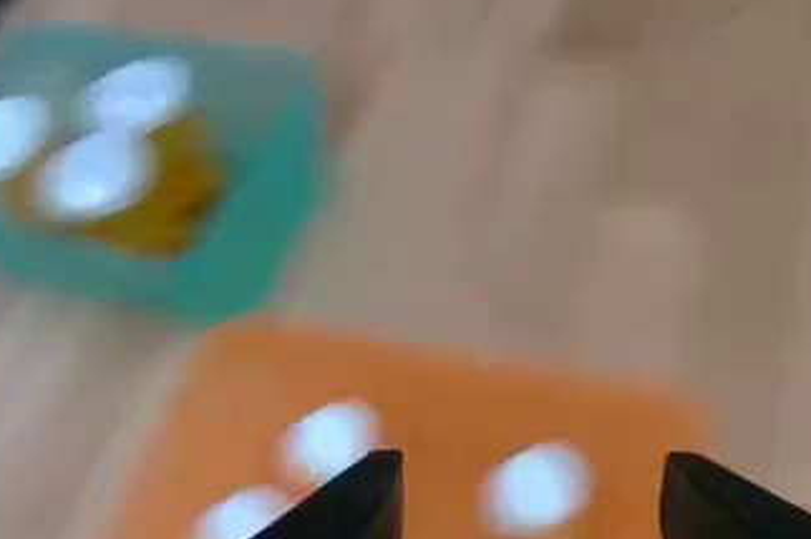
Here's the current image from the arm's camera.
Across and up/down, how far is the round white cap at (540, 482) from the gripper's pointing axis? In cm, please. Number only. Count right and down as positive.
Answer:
[1.7, 7.1]
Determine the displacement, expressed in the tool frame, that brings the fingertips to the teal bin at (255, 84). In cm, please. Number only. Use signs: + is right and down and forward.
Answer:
[-11.0, -4.7, 32.7]
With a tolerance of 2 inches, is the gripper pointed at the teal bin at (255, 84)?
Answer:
no
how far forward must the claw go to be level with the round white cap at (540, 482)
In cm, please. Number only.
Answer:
13.7
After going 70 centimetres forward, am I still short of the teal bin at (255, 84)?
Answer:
no
